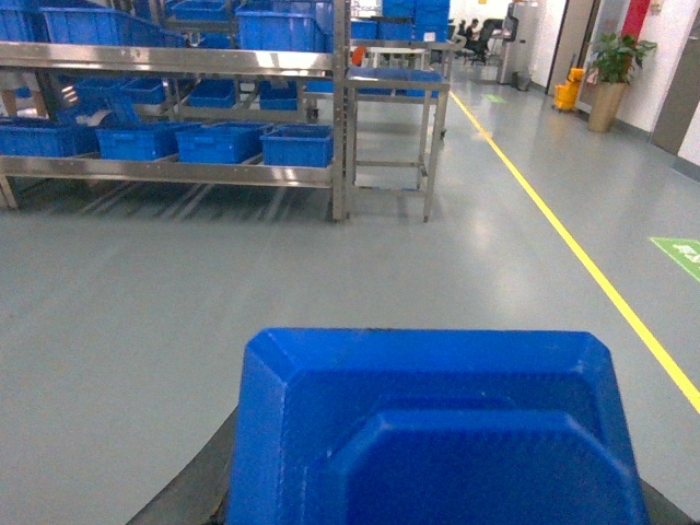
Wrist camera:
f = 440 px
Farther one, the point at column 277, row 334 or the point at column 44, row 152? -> point at column 44, row 152
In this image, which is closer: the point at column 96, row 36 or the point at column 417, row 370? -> point at column 417, row 370
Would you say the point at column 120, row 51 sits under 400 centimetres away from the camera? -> yes
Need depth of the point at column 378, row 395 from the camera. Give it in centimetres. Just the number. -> 6.6
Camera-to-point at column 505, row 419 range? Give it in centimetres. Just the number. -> 6.1
